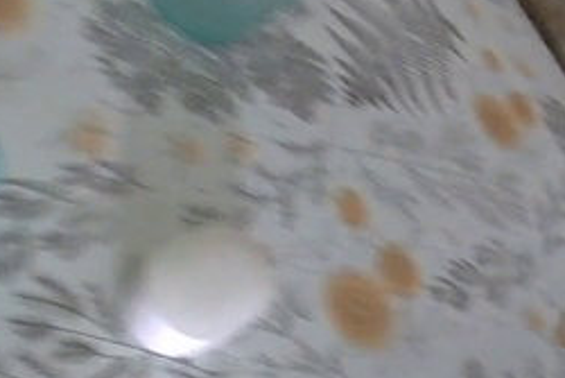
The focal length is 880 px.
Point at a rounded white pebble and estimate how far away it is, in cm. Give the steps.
Position in the image: (200, 290)
Opposite edges: (125, 330), (263, 253)
Apparent size = √((263 − 125)² + (330 − 253)²) = 158 px
Real size ≈ 6.0 cm
Depth = focal length × real size ÷ apparent size = 880 × 6.0 ÷ 158 = 33.4 cm
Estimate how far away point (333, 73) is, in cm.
47.4
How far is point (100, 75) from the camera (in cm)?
36.3
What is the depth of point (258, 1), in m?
0.384
